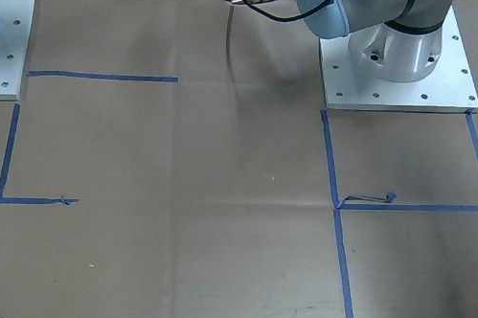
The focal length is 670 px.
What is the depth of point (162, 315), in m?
0.879
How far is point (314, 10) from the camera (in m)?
0.935
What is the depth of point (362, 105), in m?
1.082
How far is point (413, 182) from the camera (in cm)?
101.5
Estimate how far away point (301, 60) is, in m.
1.122
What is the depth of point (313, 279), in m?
0.917
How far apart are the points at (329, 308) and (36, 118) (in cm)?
53.7
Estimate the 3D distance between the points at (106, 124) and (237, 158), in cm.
21.0
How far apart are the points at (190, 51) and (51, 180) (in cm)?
34.1
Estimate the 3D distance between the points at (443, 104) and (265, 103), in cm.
28.8
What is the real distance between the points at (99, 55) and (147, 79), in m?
0.095
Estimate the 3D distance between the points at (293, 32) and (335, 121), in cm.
19.4
